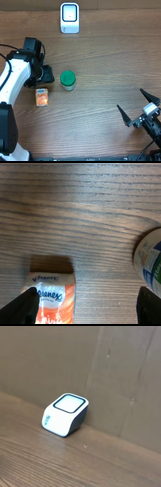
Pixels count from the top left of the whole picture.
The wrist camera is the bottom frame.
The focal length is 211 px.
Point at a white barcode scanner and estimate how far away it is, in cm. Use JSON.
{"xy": [64, 415], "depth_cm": 56.5}
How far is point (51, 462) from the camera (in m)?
0.458
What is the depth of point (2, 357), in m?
0.849
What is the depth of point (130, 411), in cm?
60.3
